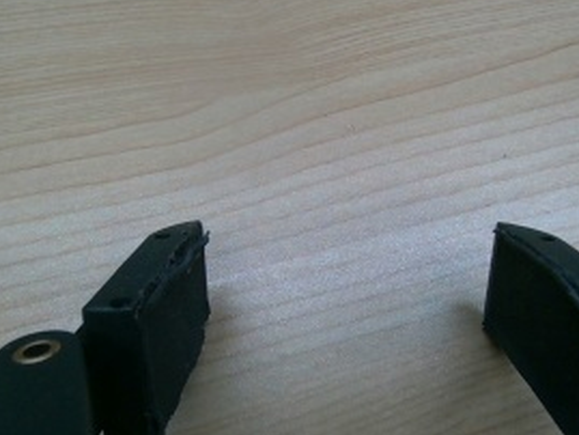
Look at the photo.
I'd like the distance from the camera to pixel 57,197.

12.8 cm

What depth would a depth sensor at the camera report for pixel 100,9?

16.8 cm

Camera distance of pixel 539,52?

15.3 cm

